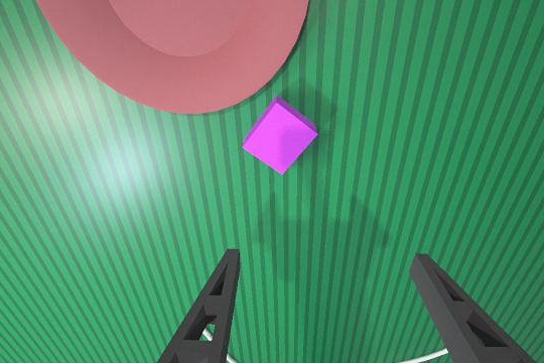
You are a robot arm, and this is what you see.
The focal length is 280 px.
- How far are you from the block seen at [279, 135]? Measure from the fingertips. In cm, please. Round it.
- 12 centimeters
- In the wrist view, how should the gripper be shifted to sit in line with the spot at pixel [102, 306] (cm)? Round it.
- 22 centimeters left and 22 centimeters down
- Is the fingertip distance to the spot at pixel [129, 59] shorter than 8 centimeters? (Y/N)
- N
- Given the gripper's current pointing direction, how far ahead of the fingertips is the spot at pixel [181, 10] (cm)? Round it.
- 14 centimeters
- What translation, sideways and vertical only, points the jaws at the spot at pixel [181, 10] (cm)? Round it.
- 8 centimeters left and 8 centimeters up
